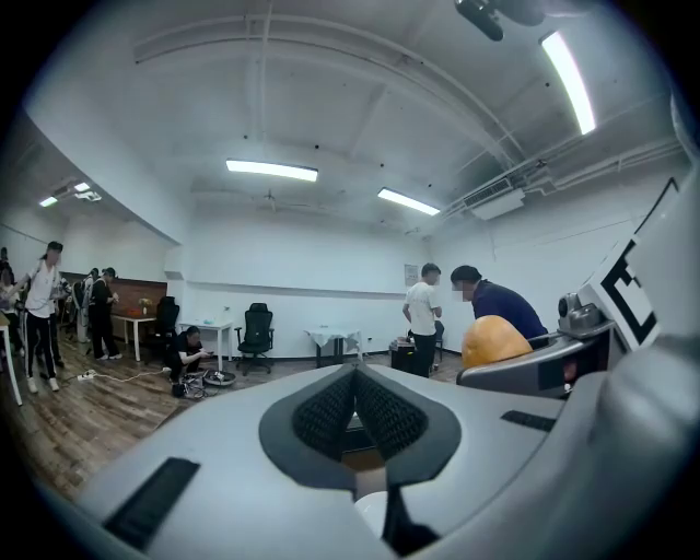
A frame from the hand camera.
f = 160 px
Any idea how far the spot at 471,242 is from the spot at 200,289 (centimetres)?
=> 595.1 centimetres.
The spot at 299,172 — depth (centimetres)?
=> 193.1 centimetres.
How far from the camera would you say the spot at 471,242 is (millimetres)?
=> 3317 millimetres.
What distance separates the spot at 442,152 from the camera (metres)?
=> 2.087 metres.
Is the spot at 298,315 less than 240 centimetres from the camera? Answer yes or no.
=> No.
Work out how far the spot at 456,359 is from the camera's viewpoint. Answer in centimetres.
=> 311.9 centimetres.
